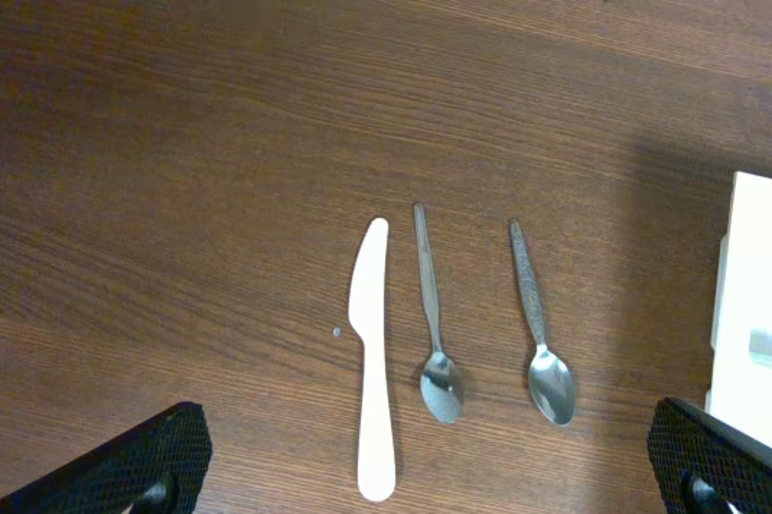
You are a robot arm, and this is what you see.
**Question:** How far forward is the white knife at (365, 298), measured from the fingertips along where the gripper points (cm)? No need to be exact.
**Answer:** 19 centimetres or so.

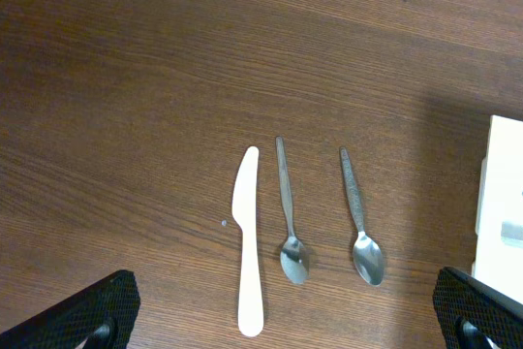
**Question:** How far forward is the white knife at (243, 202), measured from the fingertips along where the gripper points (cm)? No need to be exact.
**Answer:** 19 centimetres or so.

